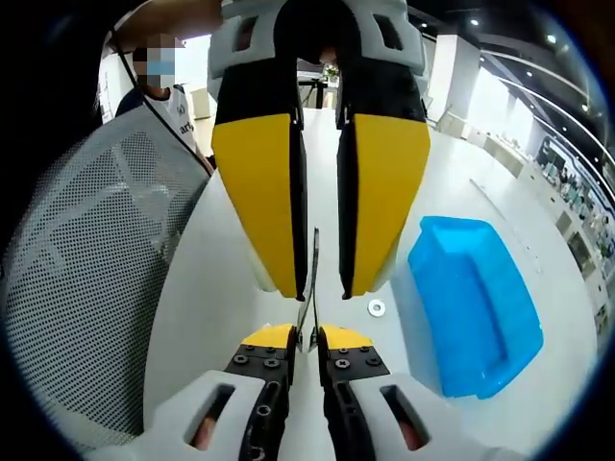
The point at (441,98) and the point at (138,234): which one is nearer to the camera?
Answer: the point at (138,234)
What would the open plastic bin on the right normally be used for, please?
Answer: It is normally used for holding or storing small items and parts.
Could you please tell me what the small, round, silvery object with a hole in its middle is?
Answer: It looks like a flat metal washer lying on the white surface.
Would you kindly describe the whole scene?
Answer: A gripper with yellow and black jaws is held over a white table in a bright indoor room, with a thin metal object at the lower fingertips. A blue plastic bin sits on the right of the table, and a grey mesh surface is on the left. A person wearing a face mask is partly visible in the upper left, and shelves and counters line the background on the right.
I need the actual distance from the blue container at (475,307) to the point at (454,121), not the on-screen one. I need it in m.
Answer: around 3.950 m
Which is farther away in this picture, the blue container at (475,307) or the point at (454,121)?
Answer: the point at (454,121)
